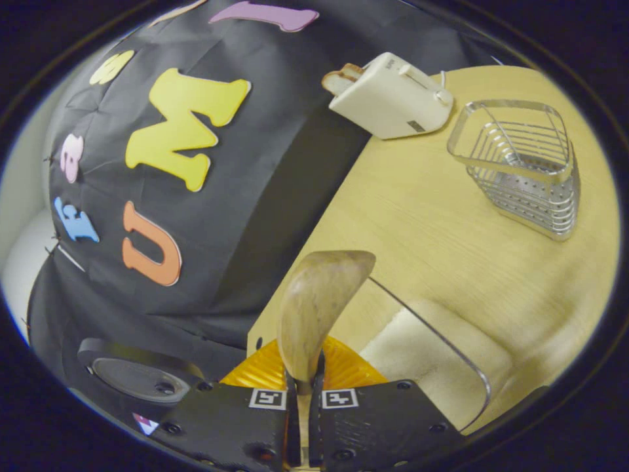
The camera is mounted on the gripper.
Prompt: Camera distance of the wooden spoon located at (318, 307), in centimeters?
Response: Seen from the camera, the wooden spoon located at (318, 307) lies at a depth of 8.2 centimeters.

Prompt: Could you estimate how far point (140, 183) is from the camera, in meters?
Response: Point (140, 183) sits 0.483 meters from the camera.

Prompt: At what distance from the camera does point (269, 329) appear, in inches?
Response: The distance from the camera to point (269, 329) is 23.2 inches.

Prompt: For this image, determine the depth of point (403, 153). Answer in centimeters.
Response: The depth of point (403, 153) is 41.3 centimeters.

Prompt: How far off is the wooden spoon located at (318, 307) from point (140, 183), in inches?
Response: As the crow flies, point (140, 183) to the wooden spoon located at (318, 307) is 27.6 inches.

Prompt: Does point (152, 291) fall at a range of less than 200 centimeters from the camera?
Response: Yes

